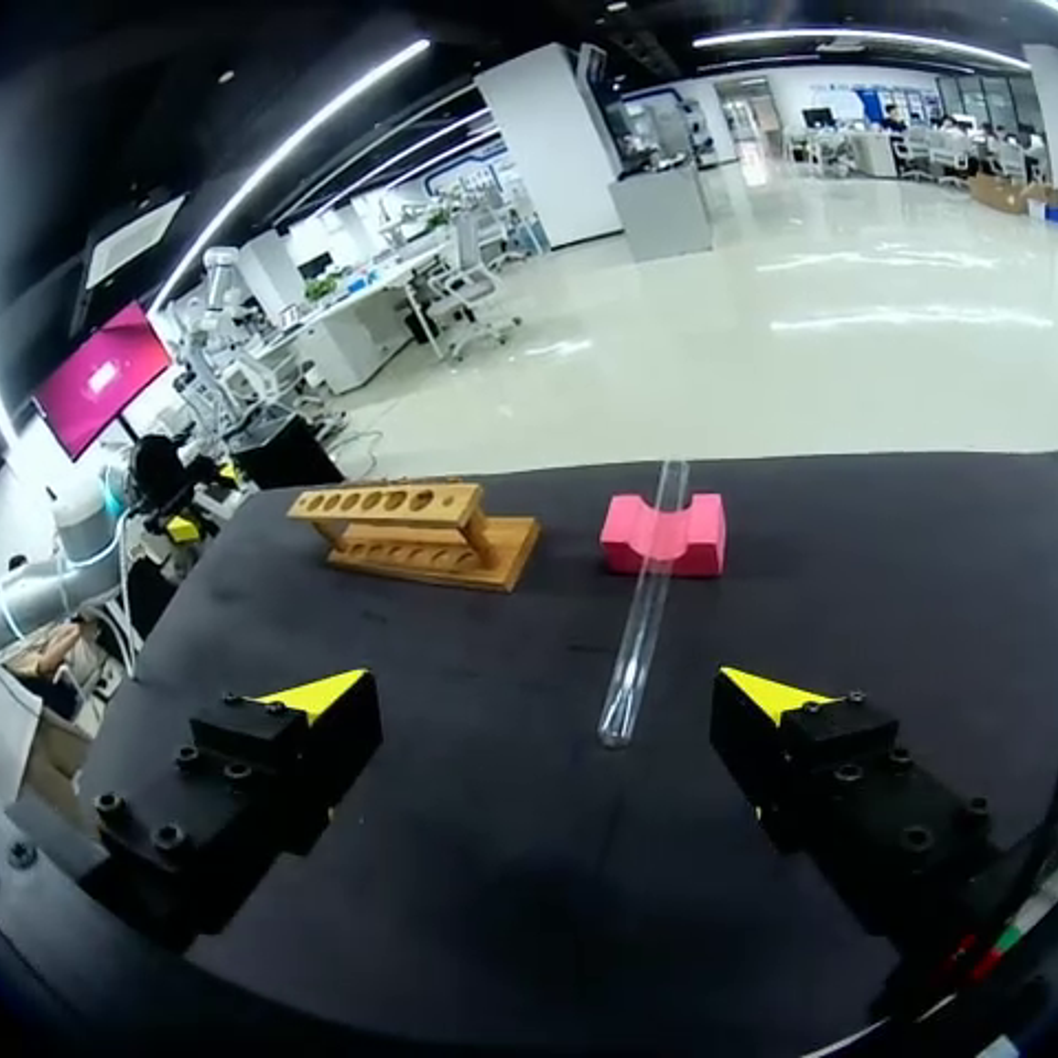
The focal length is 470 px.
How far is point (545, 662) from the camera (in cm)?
30.2
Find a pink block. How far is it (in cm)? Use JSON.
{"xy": [686, 534], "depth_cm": 29.8}
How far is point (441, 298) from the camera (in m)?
3.130
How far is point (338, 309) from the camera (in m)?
3.121
